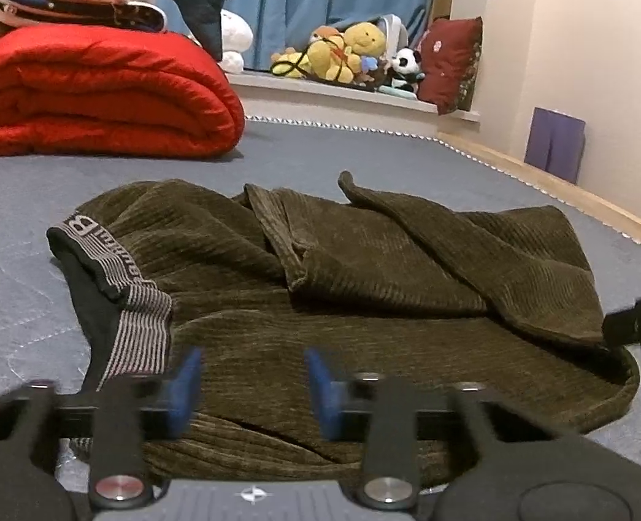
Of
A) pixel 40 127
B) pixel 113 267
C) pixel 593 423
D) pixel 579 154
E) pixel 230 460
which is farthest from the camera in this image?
pixel 579 154

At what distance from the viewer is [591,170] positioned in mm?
1357

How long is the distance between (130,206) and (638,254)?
0.916 m

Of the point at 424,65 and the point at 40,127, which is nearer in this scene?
the point at 40,127

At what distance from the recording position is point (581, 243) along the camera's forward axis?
2.526 ft

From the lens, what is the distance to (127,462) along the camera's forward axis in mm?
64

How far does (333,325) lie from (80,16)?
84.6 centimetres

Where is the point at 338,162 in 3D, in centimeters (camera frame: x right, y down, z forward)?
(4.4, -22.0, 102.6)

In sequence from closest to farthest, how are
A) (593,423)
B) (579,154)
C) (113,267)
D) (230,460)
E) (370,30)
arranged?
1. (230,460)
2. (593,423)
3. (113,267)
4. (579,154)
5. (370,30)

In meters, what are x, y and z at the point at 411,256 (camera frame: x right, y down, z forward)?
(0.094, -0.004, 0.469)

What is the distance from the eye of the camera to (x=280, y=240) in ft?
1.488

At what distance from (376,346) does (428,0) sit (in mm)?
2167

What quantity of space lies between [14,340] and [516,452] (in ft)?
1.126

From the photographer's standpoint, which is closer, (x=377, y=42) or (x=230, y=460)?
(x=230, y=460)

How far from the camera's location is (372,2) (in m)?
1.964

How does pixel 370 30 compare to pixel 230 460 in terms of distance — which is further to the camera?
pixel 370 30

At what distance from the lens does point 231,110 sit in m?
0.860

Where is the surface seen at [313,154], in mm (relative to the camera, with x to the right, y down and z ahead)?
(-15, -249, 1069)

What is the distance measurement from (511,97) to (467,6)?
15.59 inches

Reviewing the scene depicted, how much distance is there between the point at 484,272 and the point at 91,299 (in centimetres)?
37.2

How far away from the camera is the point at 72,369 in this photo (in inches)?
10.94

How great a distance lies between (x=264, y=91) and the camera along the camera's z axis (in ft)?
4.542

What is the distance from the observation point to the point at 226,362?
27.9 cm
